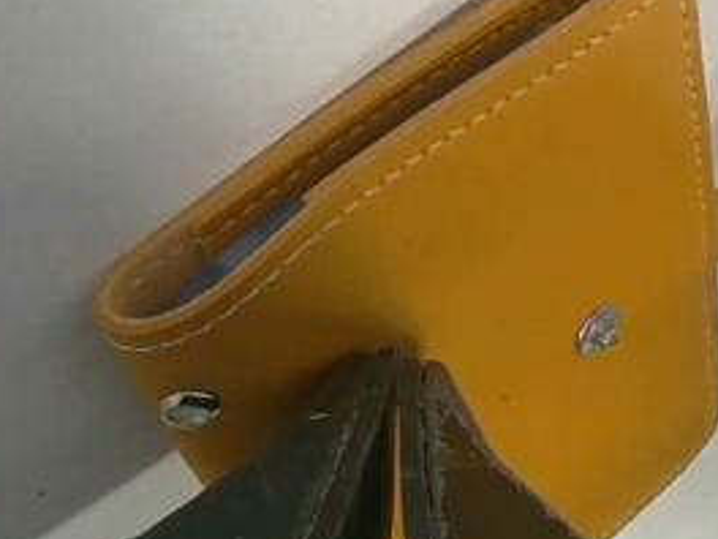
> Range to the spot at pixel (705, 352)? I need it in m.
about 0.191 m
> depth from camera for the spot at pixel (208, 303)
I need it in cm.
about 12.4 cm
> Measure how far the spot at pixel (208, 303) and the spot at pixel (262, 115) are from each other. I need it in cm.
about 2.1 cm
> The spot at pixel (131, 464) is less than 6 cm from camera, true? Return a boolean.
false
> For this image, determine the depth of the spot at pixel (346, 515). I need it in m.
about 0.094 m
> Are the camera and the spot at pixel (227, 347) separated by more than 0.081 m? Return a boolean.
true
